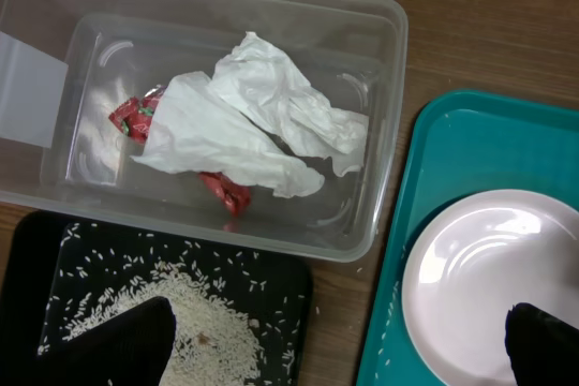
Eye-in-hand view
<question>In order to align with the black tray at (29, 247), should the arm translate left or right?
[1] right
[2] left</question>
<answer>[2]</answer>
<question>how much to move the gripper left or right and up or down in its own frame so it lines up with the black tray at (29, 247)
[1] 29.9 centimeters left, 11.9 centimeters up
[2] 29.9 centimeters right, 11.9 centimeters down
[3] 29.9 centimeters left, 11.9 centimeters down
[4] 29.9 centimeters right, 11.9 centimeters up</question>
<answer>[3]</answer>
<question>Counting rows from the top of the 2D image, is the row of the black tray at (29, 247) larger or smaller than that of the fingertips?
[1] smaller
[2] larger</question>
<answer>[1]</answer>
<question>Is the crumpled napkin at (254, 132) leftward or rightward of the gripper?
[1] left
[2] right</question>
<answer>[1]</answer>
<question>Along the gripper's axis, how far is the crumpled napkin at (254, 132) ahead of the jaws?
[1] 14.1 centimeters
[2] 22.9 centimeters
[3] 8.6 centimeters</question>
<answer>[2]</answer>
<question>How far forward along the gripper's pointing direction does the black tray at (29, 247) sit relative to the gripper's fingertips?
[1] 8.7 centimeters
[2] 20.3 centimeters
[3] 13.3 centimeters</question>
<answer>[2]</answer>
